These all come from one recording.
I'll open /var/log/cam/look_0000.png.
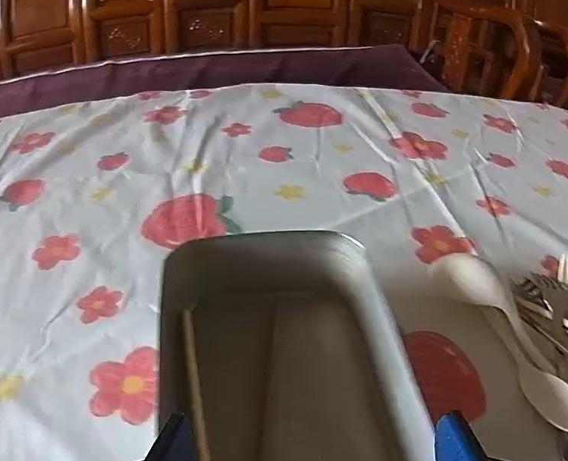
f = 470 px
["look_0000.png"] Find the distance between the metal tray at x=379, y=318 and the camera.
25.4 cm or so.
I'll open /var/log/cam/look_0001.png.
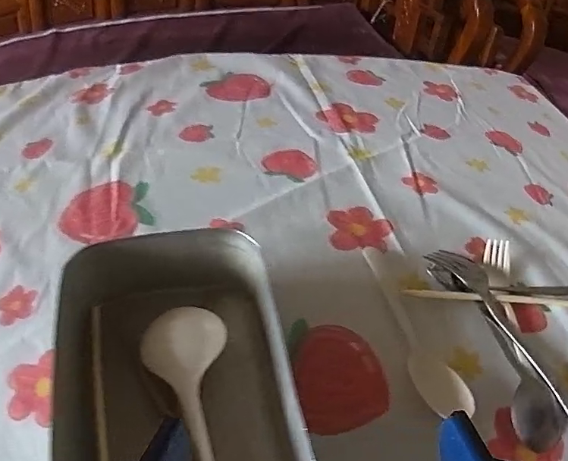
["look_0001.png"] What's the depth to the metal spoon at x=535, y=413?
The depth is 25.8 cm.
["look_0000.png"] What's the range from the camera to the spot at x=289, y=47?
Roughly 120.6 cm.
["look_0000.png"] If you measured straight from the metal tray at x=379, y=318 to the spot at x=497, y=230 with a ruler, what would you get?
Approximately 20.9 cm.
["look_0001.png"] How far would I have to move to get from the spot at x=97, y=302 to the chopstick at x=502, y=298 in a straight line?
Somewhere around 29.5 cm.
